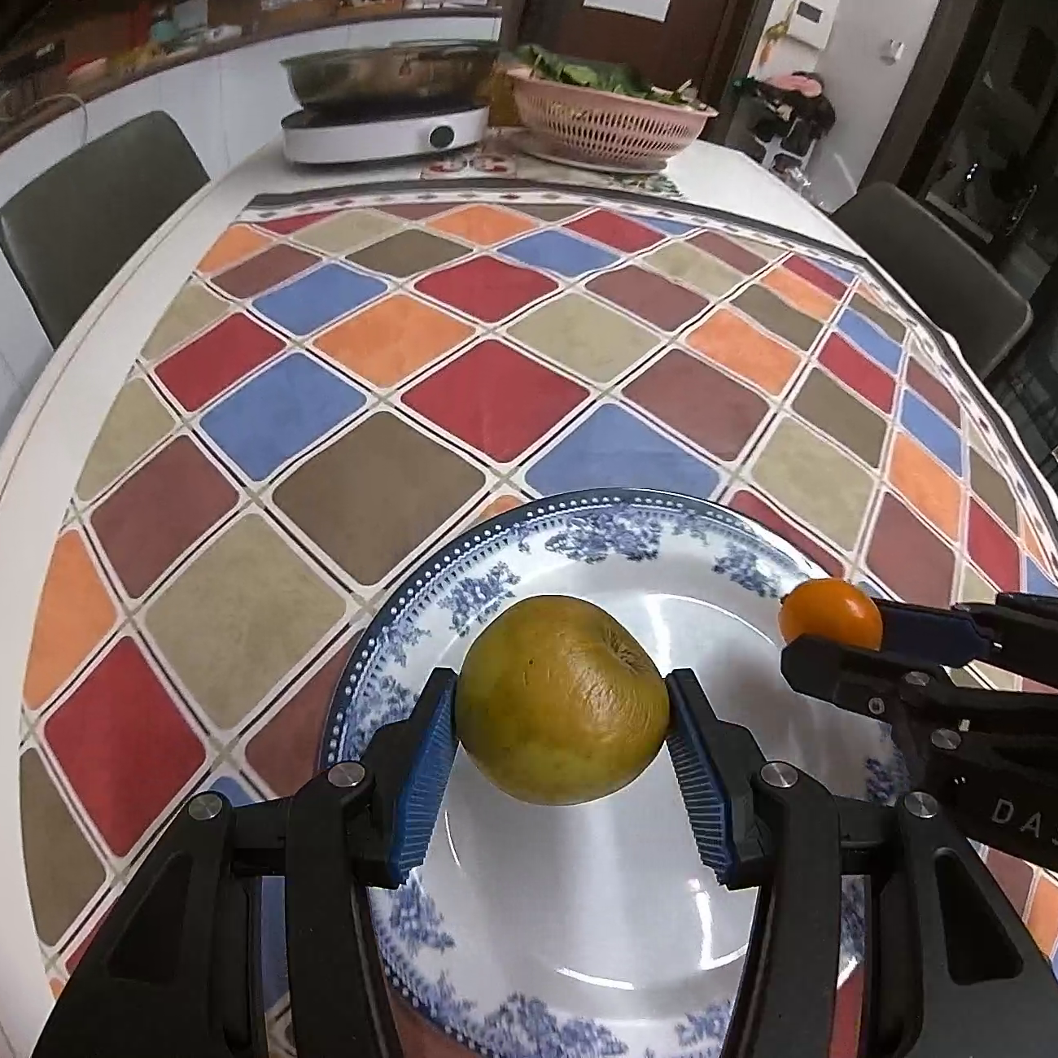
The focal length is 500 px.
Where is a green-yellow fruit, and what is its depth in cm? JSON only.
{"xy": [560, 703], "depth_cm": 9.5}
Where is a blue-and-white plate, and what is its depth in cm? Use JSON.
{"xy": [578, 931], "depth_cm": 12.3}
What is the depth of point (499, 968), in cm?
11.0
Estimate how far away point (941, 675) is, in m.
0.10
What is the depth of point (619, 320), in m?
0.28
